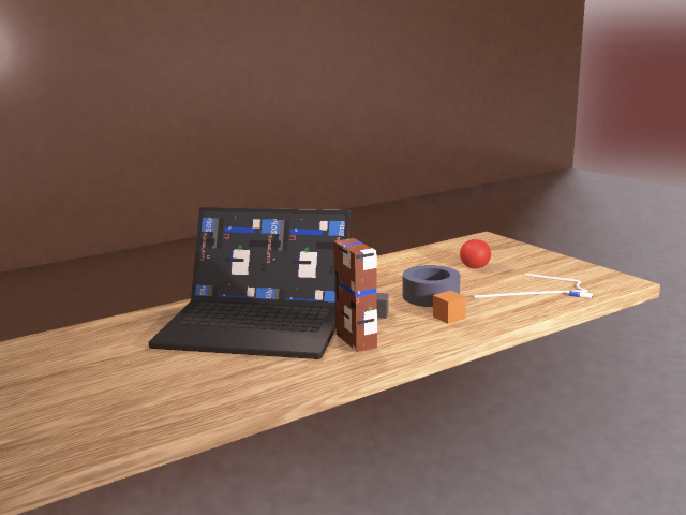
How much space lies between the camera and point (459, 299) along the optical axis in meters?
1.357

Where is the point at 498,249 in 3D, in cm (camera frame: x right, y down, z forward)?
(37.6, -1.9, 178.2)

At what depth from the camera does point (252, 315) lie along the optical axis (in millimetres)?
1381

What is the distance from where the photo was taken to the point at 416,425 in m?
2.574

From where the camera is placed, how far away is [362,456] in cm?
239.5

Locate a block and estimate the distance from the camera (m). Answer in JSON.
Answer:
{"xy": [449, 307], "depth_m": 1.349}

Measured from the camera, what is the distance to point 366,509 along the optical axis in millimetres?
2138

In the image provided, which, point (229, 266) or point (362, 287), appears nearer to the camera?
point (362, 287)

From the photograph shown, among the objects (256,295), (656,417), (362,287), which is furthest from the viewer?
(656,417)

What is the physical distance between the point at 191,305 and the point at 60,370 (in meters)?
0.306

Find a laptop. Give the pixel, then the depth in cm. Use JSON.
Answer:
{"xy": [261, 283], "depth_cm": 144.8}

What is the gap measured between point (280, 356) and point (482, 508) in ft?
3.854

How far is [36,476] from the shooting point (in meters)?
0.917

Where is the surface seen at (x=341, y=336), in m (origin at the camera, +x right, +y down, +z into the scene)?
(-0.003, 0.140, 1.298)

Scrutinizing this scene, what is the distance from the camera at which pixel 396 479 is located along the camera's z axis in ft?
7.466

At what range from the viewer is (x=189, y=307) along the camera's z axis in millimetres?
1430

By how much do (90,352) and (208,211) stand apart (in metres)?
0.380

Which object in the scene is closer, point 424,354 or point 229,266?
point 424,354

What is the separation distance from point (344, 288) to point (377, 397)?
5.227 feet
